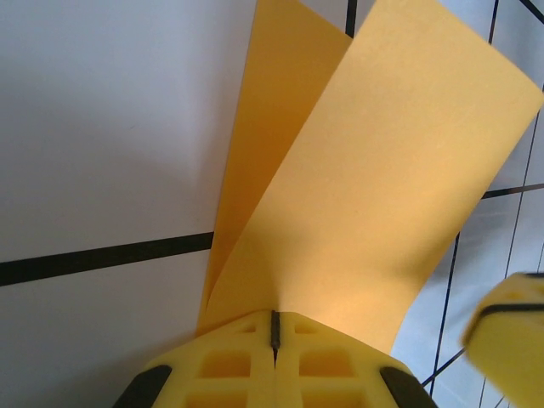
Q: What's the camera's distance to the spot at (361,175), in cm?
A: Roughly 10.5 cm.
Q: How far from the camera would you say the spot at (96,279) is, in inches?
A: The spot at (96,279) sits about 2.5 in away.
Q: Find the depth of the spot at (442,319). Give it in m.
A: The camera is 0.178 m from the spot at (442,319).
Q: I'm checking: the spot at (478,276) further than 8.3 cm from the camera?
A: yes
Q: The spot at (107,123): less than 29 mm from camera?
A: no
